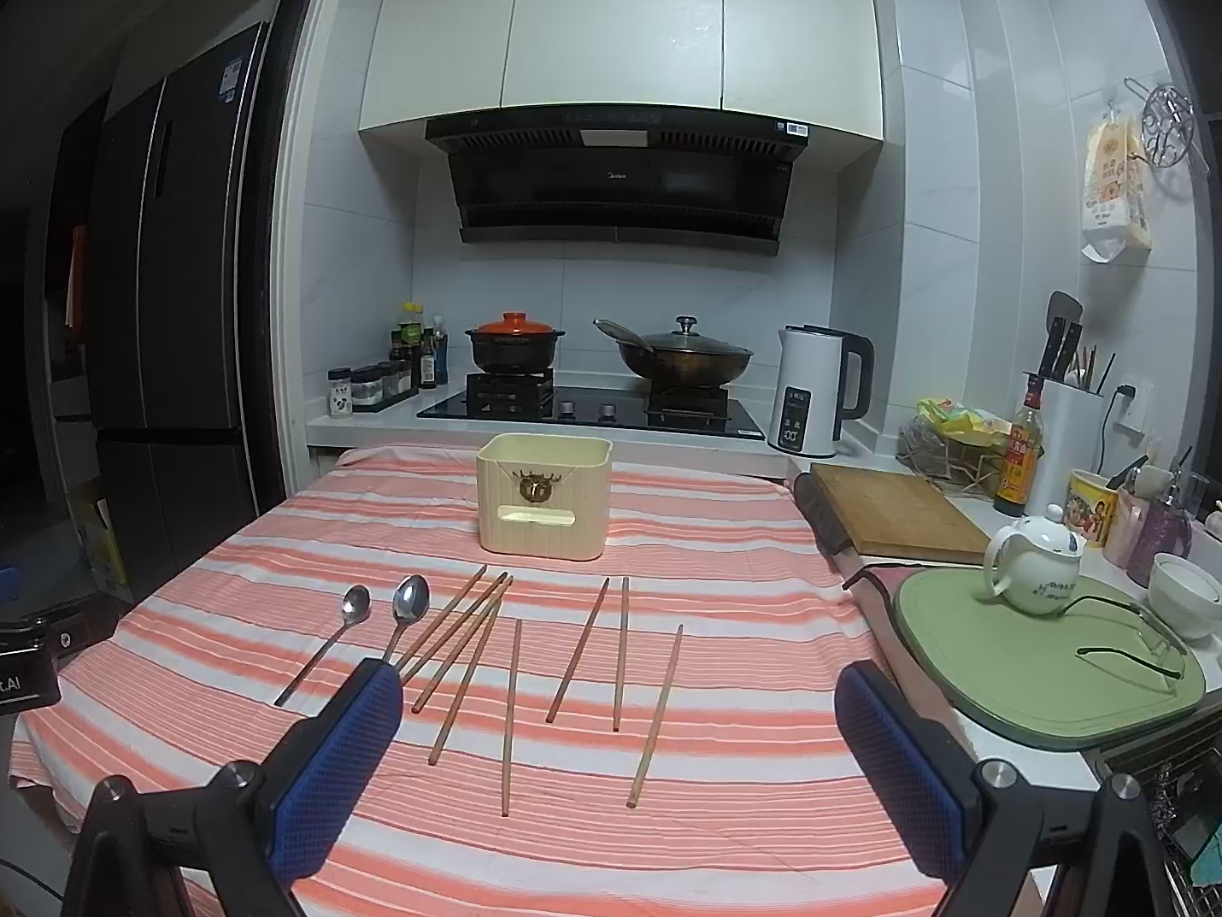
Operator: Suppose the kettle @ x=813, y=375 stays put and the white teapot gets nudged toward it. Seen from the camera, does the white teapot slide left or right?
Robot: Left.
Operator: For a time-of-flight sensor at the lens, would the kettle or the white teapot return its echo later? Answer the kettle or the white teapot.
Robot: The kettle.
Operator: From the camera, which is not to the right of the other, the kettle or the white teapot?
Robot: The kettle.
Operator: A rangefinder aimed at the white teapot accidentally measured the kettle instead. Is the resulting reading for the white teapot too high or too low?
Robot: Too high.
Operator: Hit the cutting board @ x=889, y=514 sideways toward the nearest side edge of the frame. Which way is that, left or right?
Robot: Right.
